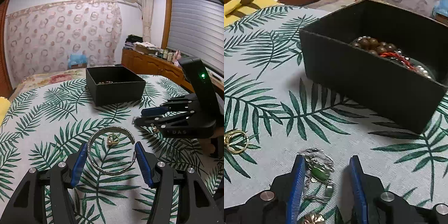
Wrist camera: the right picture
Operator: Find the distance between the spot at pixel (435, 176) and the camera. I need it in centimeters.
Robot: 12.2
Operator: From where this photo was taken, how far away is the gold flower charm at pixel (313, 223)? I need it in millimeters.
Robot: 101
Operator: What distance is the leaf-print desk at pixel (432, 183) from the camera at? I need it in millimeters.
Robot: 119
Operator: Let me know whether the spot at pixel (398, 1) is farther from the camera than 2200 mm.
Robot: Nope.
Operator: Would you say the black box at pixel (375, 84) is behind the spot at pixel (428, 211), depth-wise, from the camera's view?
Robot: Yep.
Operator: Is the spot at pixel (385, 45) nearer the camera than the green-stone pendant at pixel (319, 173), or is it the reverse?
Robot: green-stone pendant at pixel (319, 173)
